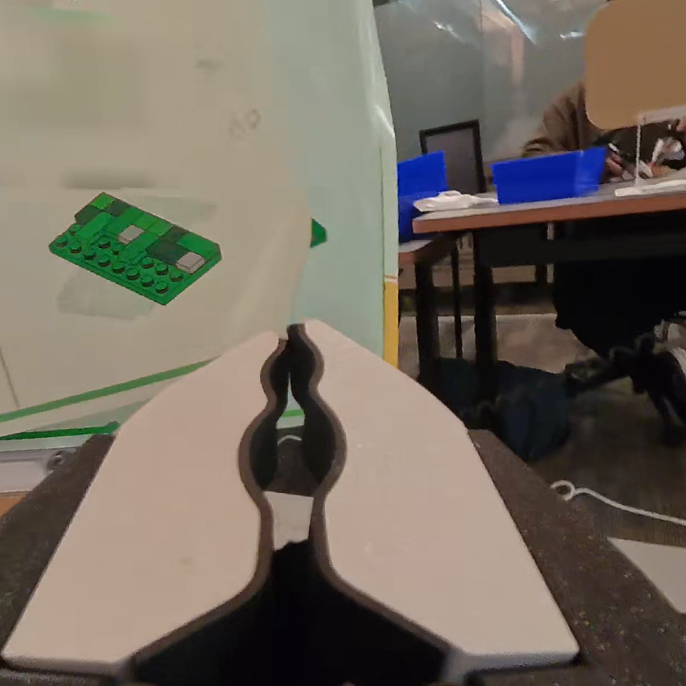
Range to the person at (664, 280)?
about 1.42 m
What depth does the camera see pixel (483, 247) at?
about 1.51 m
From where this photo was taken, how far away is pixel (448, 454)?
about 0.09 m
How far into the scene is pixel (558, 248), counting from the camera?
about 1.43 m
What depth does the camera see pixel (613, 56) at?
about 1.27 m
